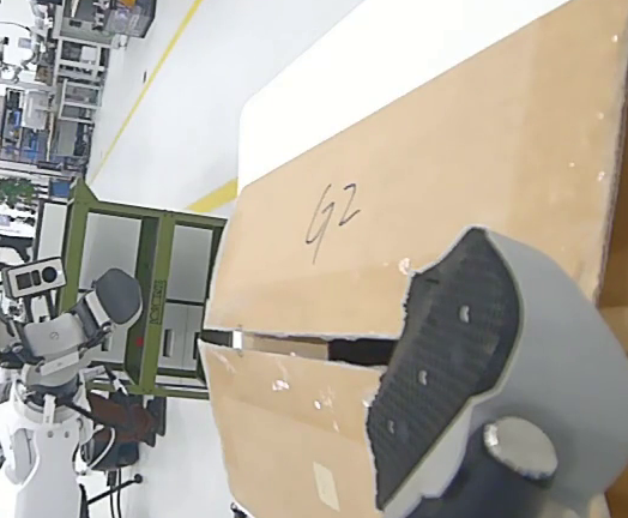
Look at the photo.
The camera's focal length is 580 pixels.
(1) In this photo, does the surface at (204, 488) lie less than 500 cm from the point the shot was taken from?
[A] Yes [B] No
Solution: [A] Yes
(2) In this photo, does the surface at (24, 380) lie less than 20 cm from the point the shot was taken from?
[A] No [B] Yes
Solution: [A] No
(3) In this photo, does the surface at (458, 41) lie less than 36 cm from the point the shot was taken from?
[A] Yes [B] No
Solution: [B] No
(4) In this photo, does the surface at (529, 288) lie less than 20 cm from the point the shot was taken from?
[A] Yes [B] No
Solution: [A] Yes
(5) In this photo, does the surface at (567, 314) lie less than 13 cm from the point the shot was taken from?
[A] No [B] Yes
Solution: [B] Yes
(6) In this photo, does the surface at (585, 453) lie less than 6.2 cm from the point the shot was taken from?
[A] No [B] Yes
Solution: [A] No
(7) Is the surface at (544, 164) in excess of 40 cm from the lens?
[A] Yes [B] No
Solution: [B] No
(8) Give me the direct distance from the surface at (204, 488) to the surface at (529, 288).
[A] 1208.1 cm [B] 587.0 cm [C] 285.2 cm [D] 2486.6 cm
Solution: [C] 285.2 cm
